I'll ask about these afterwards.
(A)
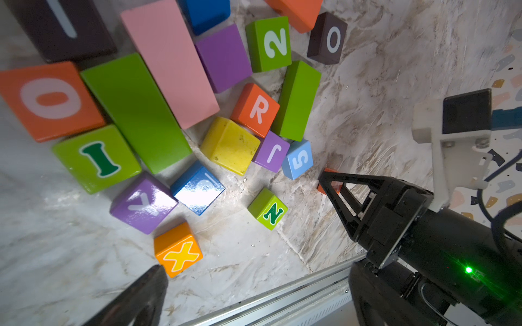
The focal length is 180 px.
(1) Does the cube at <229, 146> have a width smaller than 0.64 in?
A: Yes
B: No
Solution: B
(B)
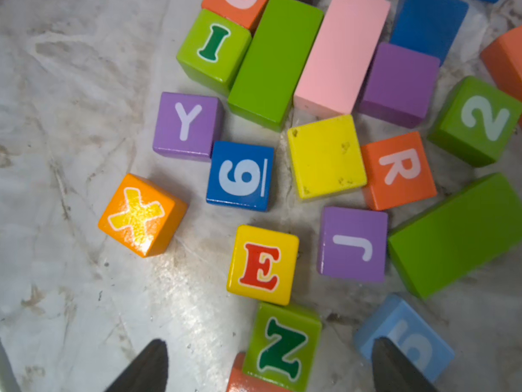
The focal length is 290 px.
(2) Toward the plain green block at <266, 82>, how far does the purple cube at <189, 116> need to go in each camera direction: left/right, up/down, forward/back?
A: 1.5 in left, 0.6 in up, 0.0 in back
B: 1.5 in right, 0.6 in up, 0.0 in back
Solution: B
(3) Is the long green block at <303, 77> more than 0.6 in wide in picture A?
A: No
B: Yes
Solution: B
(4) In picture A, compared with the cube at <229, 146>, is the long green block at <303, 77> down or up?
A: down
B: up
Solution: B
